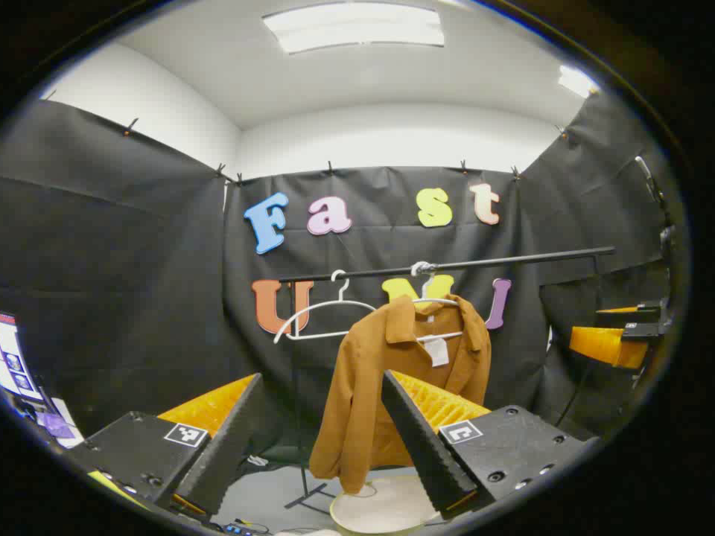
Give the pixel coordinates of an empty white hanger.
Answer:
[325, 313]

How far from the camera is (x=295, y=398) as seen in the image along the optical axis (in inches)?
39.93

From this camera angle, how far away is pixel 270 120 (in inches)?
69.90

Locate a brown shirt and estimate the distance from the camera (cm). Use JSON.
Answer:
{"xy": [377, 362], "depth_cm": 43.4}

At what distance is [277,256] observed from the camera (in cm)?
113.4

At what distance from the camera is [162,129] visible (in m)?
0.913

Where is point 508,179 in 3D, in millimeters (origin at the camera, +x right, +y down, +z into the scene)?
(872, -563, 1077)

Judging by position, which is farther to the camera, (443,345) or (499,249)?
(499,249)

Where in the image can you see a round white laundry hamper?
(380,506)

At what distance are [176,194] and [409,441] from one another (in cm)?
118.2

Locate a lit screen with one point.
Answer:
[1,350]

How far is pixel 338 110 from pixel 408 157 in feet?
2.914

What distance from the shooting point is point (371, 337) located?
0.451 meters

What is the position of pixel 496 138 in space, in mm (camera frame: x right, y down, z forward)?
(1160, -1169, 1413)

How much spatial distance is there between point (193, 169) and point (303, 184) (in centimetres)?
59.6

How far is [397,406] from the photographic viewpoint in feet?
0.392

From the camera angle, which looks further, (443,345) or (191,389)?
(191,389)

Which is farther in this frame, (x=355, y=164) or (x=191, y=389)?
(x=355, y=164)

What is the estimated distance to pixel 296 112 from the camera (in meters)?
1.720

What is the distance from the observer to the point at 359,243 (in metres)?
1.138

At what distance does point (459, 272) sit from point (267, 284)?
91.8cm

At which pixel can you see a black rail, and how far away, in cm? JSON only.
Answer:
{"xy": [444, 266], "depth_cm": 49.3}
